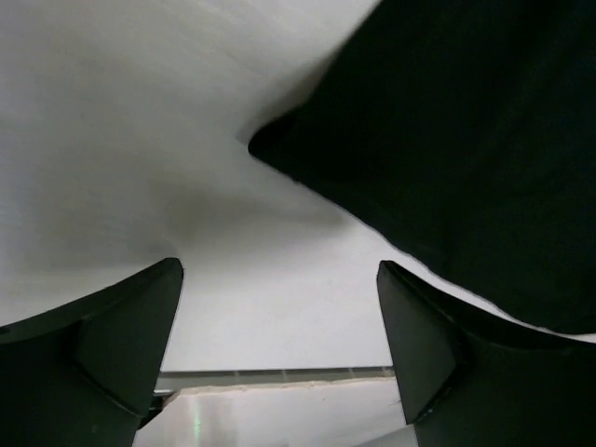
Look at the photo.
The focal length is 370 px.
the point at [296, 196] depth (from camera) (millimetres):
142
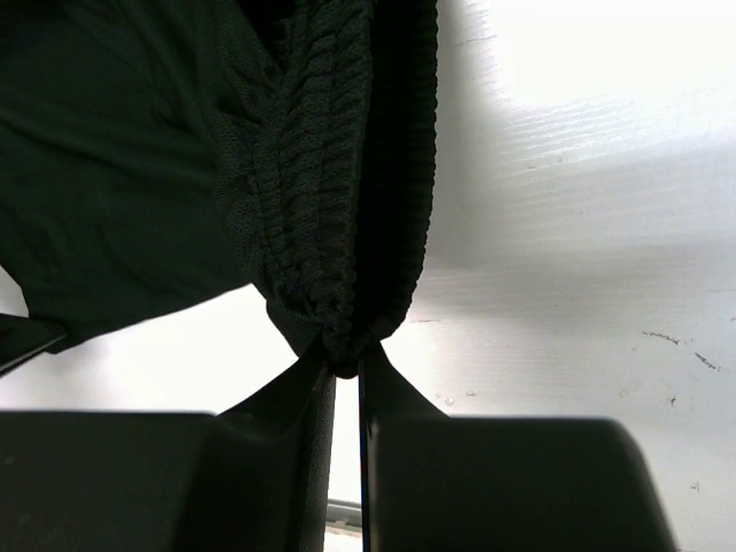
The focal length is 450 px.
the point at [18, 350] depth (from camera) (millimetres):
346
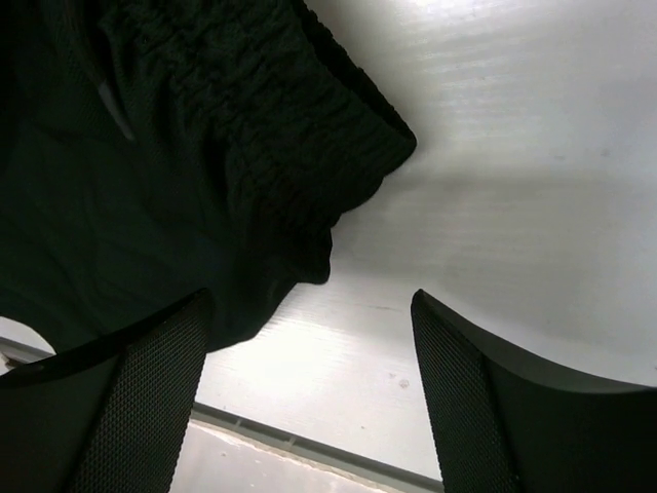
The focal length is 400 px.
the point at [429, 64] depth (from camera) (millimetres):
119
